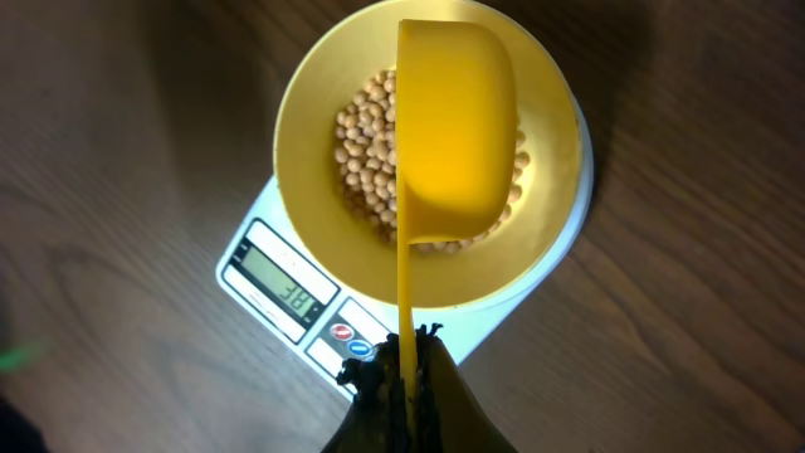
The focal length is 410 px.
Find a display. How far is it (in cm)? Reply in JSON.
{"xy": [255, 263], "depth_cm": 25.3}
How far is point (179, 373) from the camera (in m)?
0.30
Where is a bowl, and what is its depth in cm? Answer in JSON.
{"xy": [457, 278], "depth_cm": 17.6}
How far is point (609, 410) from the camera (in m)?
0.24
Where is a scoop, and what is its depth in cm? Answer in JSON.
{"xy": [457, 108], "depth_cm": 10.1}
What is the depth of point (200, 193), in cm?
27.1
